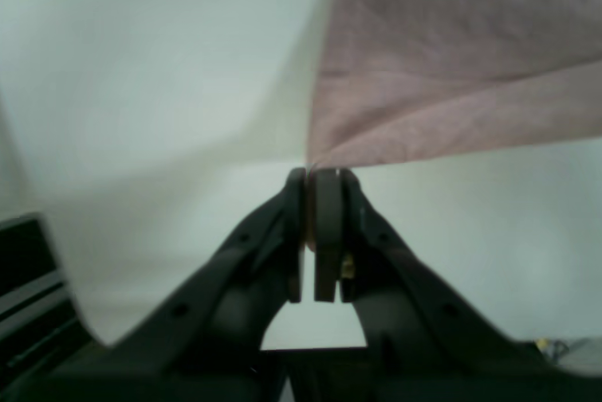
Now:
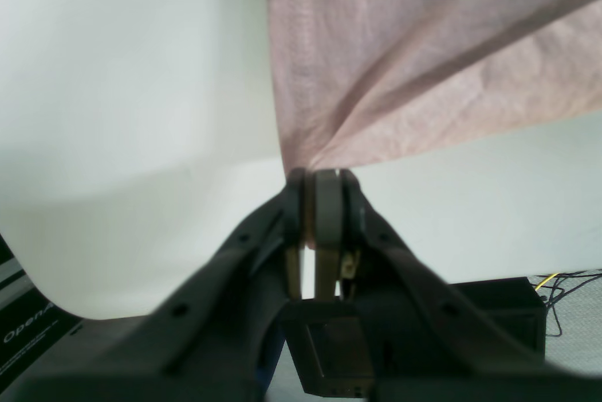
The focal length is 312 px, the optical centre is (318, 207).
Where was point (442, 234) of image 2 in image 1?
hidden
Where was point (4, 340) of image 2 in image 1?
[9, 364]
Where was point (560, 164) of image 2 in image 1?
[538, 249]
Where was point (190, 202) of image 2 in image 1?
hidden
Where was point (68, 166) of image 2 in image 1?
[134, 221]
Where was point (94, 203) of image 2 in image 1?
[151, 252]
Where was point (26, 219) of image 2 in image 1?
[87, 261]
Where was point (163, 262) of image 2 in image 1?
hidden
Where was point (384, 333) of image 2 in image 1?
on the gripper
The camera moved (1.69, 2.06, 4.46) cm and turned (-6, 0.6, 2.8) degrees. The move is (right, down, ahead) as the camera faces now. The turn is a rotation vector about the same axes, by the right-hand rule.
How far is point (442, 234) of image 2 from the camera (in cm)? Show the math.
Same point in image 1: hidden, so can't triangulate
Depth ≈ 18.0 cm
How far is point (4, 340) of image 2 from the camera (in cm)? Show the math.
Same point in image 1: (9, 364)
Lens distortion: too large to triangulate
Depth ≈ 95.2 cm
